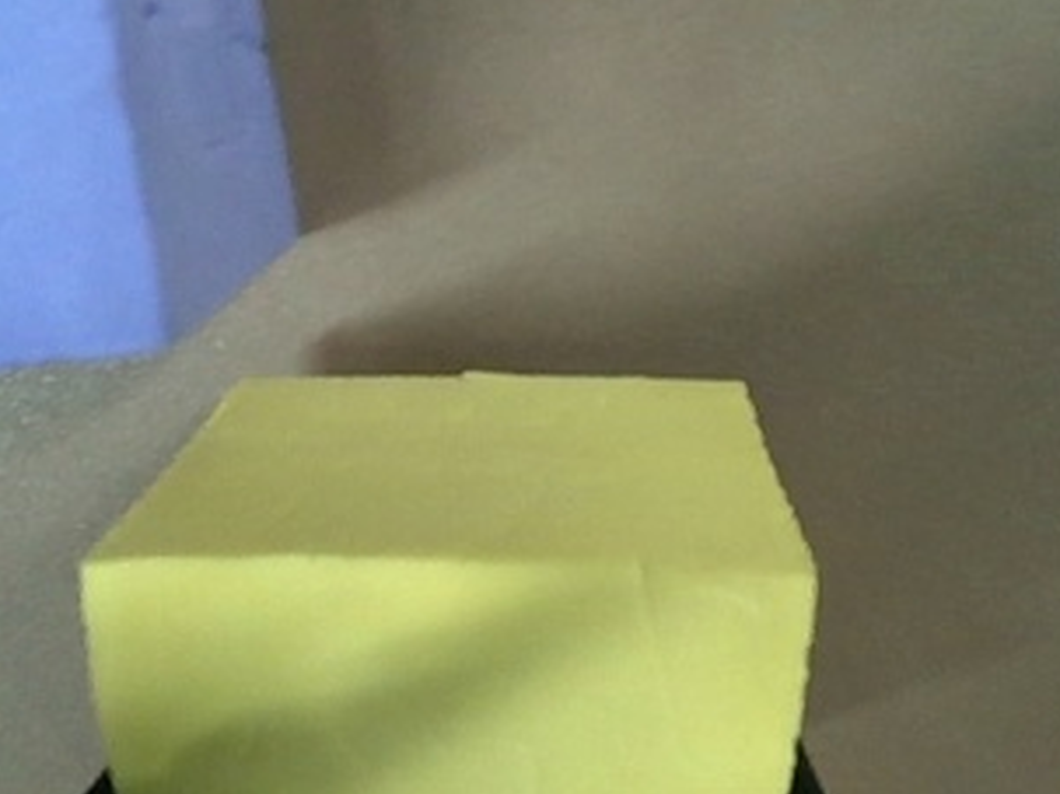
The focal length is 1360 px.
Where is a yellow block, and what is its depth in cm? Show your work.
Location: (453, 645)
Opposite edges: (106, 738), (795, 738)
Size in the image = 795 - 106 = 689 px
True size ≈ 6.0 cm
Depth = focal length · true size / size in the image = 1360 · 6.0 / 689 = 11.8 cm
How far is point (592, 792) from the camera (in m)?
0.118
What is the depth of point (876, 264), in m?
0.184
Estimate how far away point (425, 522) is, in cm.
12.4
